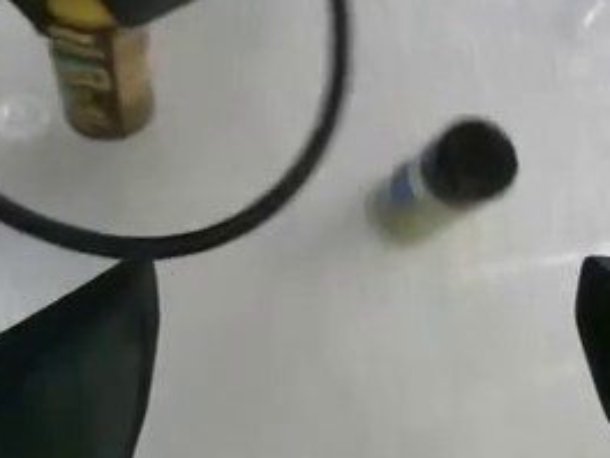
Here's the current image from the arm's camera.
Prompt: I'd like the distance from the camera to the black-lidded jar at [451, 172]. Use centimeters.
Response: 37.3 cm

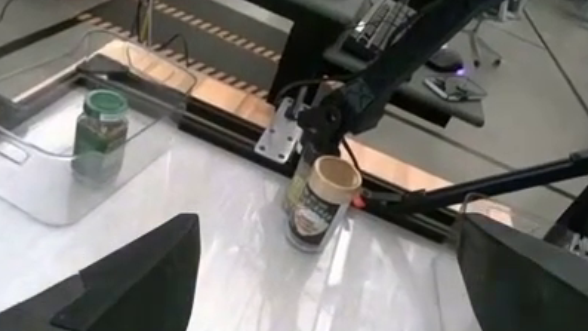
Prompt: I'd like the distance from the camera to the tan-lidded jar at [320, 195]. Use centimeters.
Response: 55.6 cm

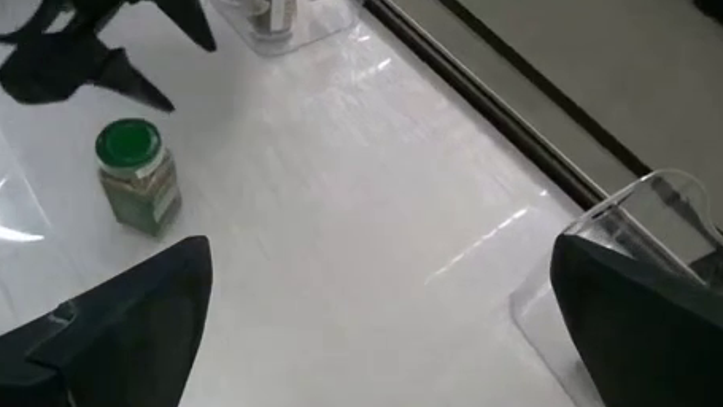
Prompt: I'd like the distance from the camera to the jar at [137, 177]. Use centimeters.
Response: 36.9 cm

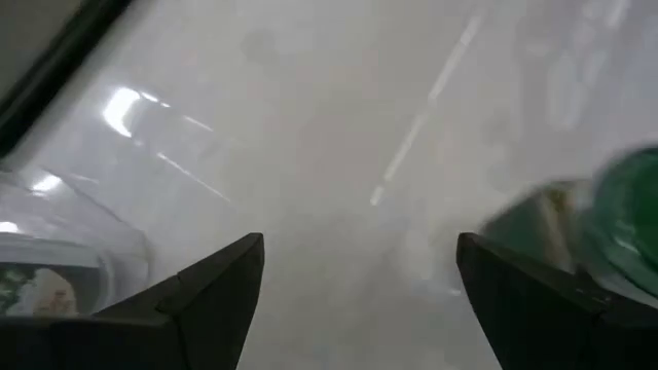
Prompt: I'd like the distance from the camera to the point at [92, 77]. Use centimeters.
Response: 26.5 cm

